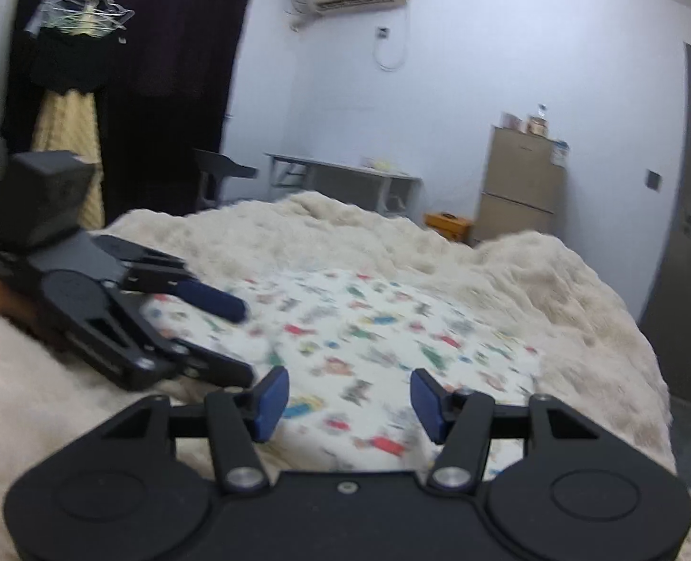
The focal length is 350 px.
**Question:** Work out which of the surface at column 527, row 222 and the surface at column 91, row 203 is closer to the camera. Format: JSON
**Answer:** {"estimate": "surface at column 91, row 203"}

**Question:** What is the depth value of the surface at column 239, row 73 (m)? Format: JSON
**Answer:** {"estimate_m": 2.24}

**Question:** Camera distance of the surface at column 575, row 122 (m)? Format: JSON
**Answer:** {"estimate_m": 1.57}

